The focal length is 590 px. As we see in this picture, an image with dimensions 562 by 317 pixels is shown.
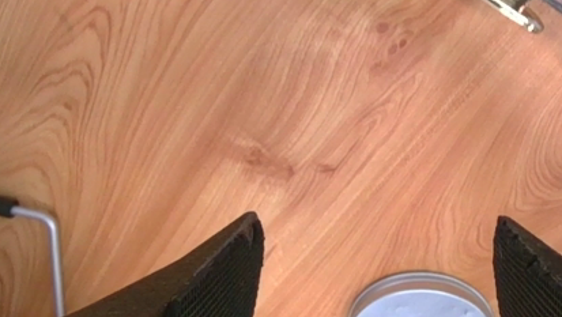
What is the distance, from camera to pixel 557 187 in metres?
0.277

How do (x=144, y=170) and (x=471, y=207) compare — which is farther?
(x=144, y=170)

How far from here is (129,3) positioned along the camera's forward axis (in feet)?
0.898

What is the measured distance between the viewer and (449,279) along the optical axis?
1.039 ft

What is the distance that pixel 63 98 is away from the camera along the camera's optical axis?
0.306 meters

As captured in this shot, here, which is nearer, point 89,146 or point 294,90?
point 294,90

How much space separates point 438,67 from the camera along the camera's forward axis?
0.259m

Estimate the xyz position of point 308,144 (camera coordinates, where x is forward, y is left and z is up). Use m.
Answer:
(0.293, -0.014, 0.007)

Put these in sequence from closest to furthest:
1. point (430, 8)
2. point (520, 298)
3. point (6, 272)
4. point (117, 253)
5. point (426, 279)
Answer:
point (520, 298), point (430, 8), point (426, 279), point (117, 253), point (6, 272)

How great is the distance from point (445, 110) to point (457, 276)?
10.3cm

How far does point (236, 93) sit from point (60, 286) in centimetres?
17.1

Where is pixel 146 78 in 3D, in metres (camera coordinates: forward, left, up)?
(0.292, 0.062, 0.038)

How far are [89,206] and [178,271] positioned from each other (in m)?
0.247

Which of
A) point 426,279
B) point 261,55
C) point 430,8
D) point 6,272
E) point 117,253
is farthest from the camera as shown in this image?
point 6,272

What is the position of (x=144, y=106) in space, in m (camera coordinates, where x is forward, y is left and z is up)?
(0.300, 0.064, 0.025)

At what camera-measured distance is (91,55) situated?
291mm

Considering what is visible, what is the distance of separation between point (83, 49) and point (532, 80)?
20.8 cm

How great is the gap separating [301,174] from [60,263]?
0.156 meters

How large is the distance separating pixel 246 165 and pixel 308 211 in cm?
4.1

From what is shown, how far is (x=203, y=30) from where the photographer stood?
27.3cm

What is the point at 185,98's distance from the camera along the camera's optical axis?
293 mm

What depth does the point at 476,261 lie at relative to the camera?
0.309 metres

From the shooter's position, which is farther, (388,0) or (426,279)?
(426,279)
